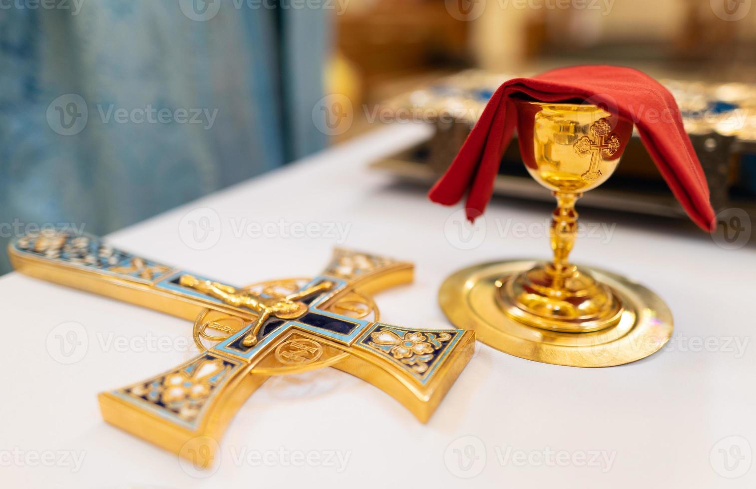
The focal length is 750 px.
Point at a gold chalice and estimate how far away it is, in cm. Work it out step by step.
Position in the image: (562, 286)
Edges: (557, 363), (566, 104)
Span in pixels = √((566 − 557)² + (363 − 104)²) = 259 px
Real span ≈ 17.4 cm
Distance from the camera = focal length × real span ÷ span in pixels = 750 × 17.4 ÷ 259 = 50.4 cm
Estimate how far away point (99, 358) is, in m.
0.475
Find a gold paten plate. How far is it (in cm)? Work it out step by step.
Position in the image: (545, 344)
Edges: (438, 301), (670, 335)
Span in pixels = √((670 − 438)² + (335 − 301)²) = 234 px
Real span ≈ 15.8 cm
Distance from the camera = focal length × real span ÷ span in pixels = 750 × 15.8 ÷ 234 = 50.6 cm
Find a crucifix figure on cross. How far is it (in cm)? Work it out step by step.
Position in the image: (251, 337)
Edges: (17, 269), (470, 356)
Span in pixels = √((470 − 17)² + (356 − 269)²) = 461 px
Real span ≈ 28.6 cm
Distance from the camera = focal length × real span ÷ span in pixels = 750 × 28.6 ÷ 461 = 46.5 cm
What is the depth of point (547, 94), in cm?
45.1
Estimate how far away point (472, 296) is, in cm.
54.4
